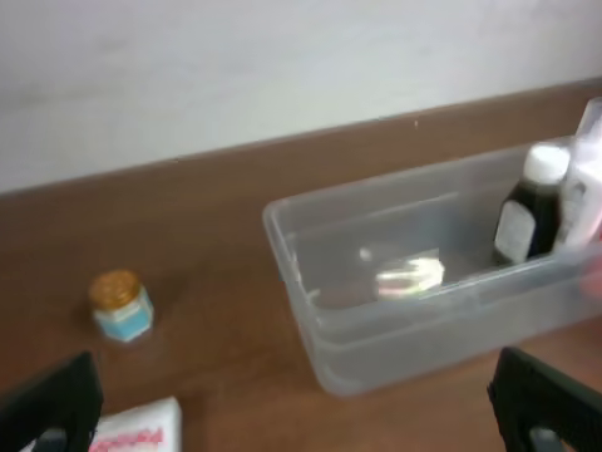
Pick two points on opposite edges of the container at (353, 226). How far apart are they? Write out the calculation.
Physical span ≈ 15.6 cm
Edge pixels: (470, 159), (516, 342)
Span in pixels = √((516 − 470)² + (342 − 159)²) = 189 px
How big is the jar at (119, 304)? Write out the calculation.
Physical span ≈ 5.9 cm
Edge pixels: (105, 274), (136, 337)
Span in pixels = √((136 − 105)² + (337 − 274)²) = 70 px
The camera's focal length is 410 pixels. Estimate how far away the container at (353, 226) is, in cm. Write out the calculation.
Distance = focal length × physical span / span in pixels = 410 × 15.6 / 189 = 33.8 cm
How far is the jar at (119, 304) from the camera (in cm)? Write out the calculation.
Distance = focal length × physical span / span in pixels = 410 × 5.9 / 70 = 34.6 cm
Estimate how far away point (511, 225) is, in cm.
36.3
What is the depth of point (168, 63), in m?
0.541
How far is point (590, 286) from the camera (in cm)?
30.1
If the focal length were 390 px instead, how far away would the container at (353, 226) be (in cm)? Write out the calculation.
Distance = focal length × physical span / span in pixels = 390 × 15.6 / 189 = 32.2 cm
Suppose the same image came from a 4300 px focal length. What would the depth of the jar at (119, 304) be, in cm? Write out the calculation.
Distance = focal length × physical span / span in pixels = 4300 × 5.9 / 70 = 362.4 cm
